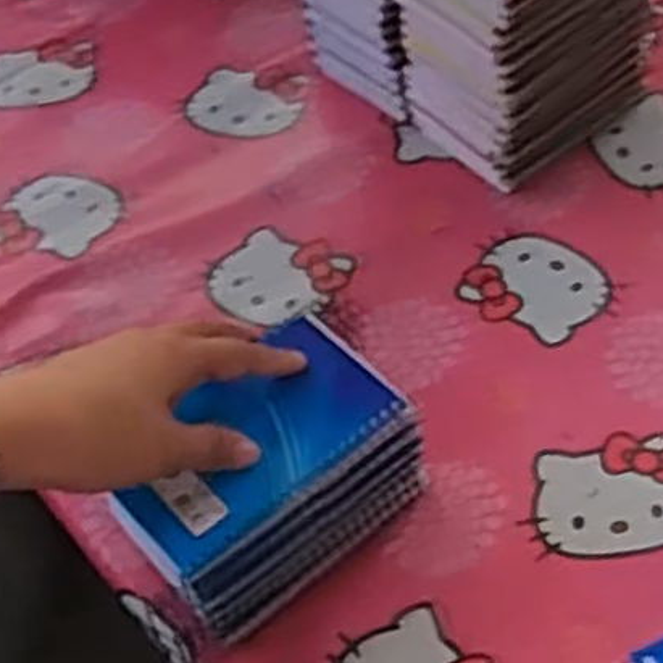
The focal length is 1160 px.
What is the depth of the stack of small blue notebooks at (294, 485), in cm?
56.5
